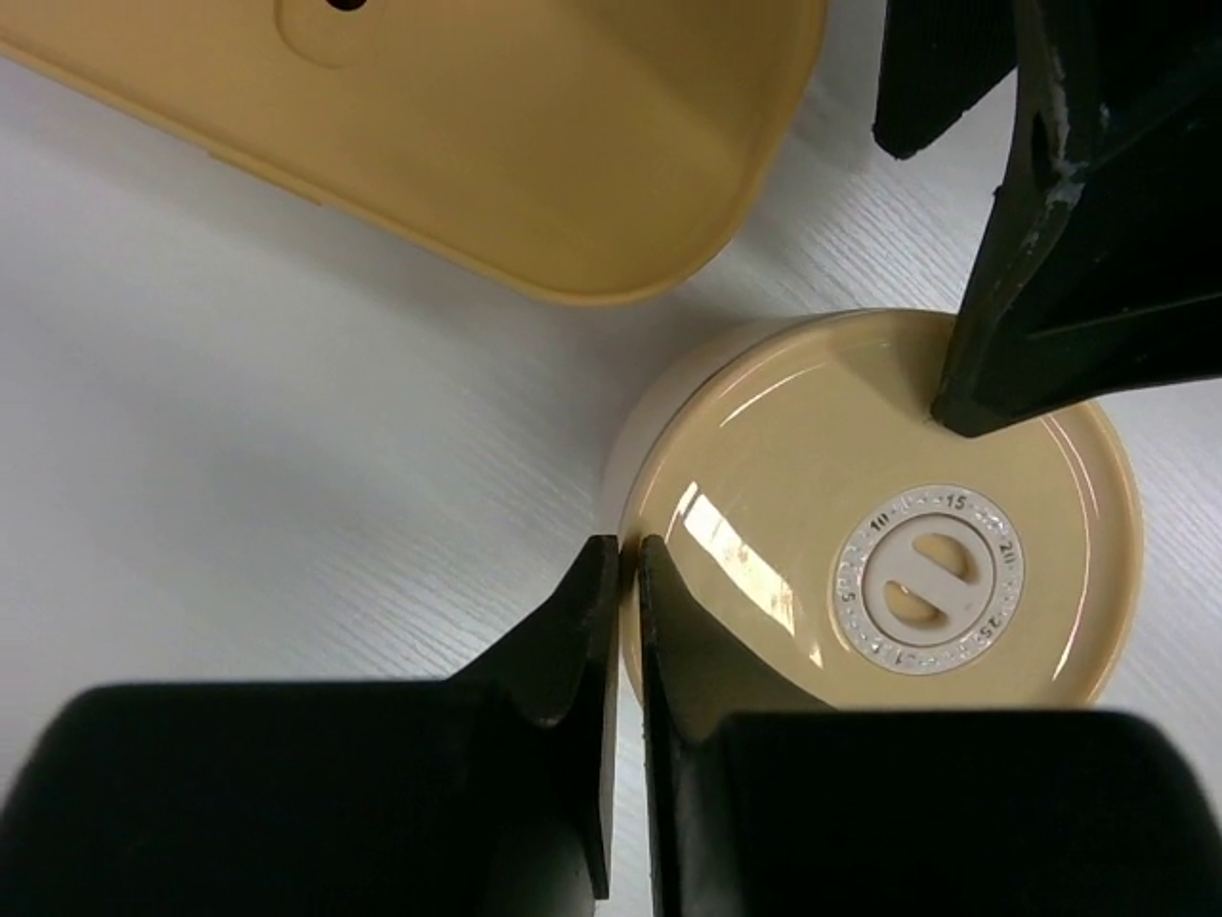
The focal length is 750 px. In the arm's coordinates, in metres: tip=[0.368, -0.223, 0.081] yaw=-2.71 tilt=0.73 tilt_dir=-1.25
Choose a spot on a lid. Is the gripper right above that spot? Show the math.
Lid: at (902, 562)
Where the gripper would land: (606, 495)
Gap right in the image ≈ 0.058 m
Gap up in the image ≈ -0.004 m
Image right, in the arm's axes = (cos(yaw), sin(yaw)) = (cos(-2.71), sin(-2.71)) = (-0.908, -0.418)
Image up, in the arm's axes = (-sin(yaw), cos(yaw)) = (0.418, -0.908)
Move = gap right × image right + gap up × image up = 0.058 × (-0.908, -0.418) + (-0.004) × (0.418, -0.908) = (-0.054, -0.021) m
Goal = tip + move = (0.368, -0.223) + (-0.054, -0.021) = (0.314, -0.244) m
Distance to move = √((-0.054)² + (-0.021)²) = 0.058 m
Lined up (within 0.02 m)? 0.058 ≥ 0.02, so no
